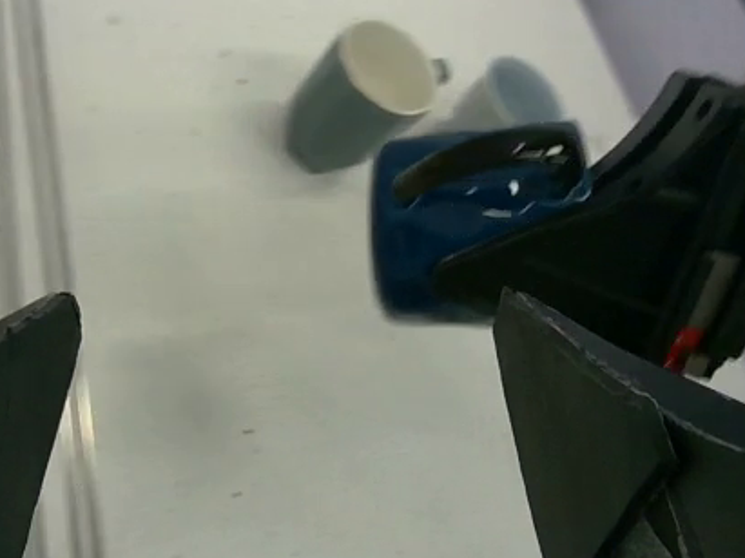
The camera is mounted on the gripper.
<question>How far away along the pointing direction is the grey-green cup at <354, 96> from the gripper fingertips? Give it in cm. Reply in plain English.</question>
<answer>The forward offset of the grey-green cup at <354, 96> from the gripper's fingertips along the gripper's axis is 30.0 cm.</answer>
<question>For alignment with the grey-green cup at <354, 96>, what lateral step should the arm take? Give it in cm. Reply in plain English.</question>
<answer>Relative to the jaws, the side-to-side position of the grey-green cup at <354, 96> is 3.3 cm right.</answer>
